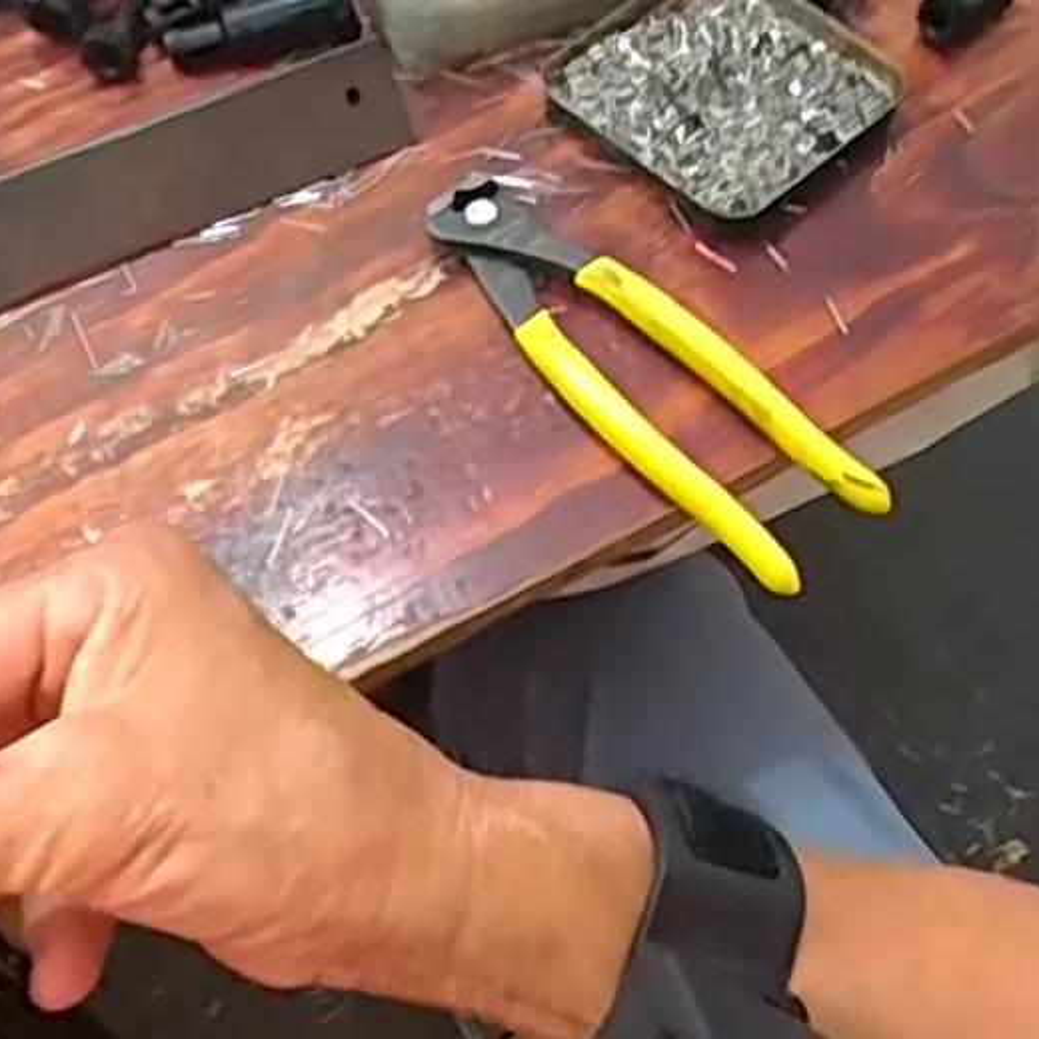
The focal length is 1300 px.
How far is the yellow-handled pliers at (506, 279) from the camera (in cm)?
38.6
